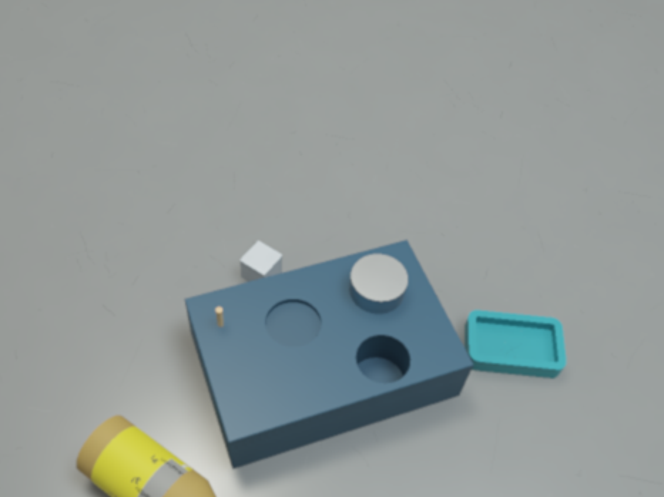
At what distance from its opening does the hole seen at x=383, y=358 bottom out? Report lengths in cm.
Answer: Around 3.6 cm
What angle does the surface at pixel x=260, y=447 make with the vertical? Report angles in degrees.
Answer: Around 0 degrees
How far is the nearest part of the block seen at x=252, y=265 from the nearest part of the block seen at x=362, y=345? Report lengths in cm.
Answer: Around 2.0 cm
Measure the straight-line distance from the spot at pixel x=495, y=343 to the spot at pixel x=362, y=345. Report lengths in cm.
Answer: Around 12.4 cm
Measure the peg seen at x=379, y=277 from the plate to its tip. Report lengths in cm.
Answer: Around 1.9 cm
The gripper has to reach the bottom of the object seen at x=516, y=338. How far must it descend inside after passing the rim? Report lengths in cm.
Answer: Around 1.0 cm
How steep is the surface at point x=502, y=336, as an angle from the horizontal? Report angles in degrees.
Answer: Around 0 degrees
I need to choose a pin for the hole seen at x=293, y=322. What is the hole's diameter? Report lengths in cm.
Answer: Around 4.3 cm
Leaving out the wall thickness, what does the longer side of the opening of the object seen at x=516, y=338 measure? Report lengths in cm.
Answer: Around 6.6 cm
